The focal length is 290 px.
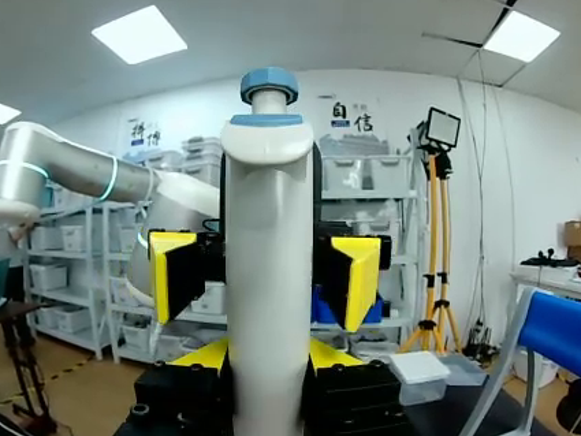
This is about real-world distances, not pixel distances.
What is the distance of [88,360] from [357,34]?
3.54 metres

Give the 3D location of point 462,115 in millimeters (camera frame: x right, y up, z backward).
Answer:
(1667, 1000, -2299)

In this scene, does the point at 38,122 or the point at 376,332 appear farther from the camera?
the point at 38,122

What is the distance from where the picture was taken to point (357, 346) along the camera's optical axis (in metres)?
1.87

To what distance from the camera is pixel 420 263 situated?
1692mm

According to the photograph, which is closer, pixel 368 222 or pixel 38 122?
pixel 368 222

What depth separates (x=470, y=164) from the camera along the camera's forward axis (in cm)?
226.3

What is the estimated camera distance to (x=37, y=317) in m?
2.15

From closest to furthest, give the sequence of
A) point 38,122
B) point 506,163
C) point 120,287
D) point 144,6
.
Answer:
point 144,6
point 120,287
point 506,163
point 38,122

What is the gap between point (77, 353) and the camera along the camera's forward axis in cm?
191.0

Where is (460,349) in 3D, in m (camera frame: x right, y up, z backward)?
(1.363, -1.002, -1.820)

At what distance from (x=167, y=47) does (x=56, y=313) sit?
8.931 feet

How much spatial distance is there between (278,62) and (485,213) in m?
2.33

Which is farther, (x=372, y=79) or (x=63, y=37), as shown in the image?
(x=372, y=79)

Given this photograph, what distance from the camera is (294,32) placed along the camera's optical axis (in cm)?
190.9

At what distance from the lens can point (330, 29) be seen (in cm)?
187.2

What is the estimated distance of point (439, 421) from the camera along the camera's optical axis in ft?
1.23

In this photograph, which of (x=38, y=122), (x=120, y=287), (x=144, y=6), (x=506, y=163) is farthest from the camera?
(x=38, y=122)

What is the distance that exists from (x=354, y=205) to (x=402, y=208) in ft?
1.26

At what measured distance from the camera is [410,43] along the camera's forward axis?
1927mm

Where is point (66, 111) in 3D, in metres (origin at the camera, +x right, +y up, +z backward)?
(-2.697, 1.371, -2.565)

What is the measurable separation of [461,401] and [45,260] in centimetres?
385.7

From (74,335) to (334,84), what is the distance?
3425 millimetres
